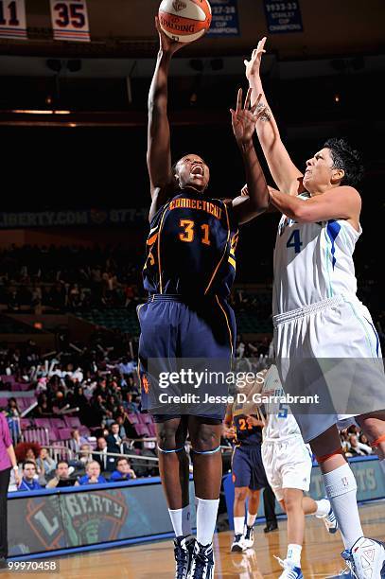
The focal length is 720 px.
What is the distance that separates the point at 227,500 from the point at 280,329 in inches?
286

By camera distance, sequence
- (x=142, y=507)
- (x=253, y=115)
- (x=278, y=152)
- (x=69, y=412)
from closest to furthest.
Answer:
(x=253, y=115)
(x=278, y=152)
(x=142, y=507)
(x=69, y=412)

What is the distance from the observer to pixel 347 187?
14.2 feet

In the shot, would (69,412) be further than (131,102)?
No

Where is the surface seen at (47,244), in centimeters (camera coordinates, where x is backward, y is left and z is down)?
(-2775, 560, -174)

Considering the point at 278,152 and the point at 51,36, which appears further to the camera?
the point at 51,36

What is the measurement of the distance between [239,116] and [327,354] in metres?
1.45

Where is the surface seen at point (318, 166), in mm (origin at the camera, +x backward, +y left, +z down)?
(-4500, -789, -774)

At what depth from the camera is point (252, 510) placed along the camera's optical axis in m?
9.18

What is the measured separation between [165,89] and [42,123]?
19.3 m

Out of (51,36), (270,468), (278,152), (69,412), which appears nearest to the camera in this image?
(278,152)

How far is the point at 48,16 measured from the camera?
22.0 m

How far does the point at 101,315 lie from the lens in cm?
2316

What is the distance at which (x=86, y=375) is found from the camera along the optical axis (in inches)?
703

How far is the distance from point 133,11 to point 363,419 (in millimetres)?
21415

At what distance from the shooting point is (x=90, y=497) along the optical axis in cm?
891

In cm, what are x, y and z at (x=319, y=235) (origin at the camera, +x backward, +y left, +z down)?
(-432, -76, -33)

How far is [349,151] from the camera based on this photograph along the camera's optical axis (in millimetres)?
4531

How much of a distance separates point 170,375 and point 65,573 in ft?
11.6

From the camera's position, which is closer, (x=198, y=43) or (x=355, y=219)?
(x=355, y=219)

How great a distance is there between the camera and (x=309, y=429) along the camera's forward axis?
4.05 m

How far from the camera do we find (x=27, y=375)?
57.0 ft

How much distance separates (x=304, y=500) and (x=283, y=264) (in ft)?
13.8
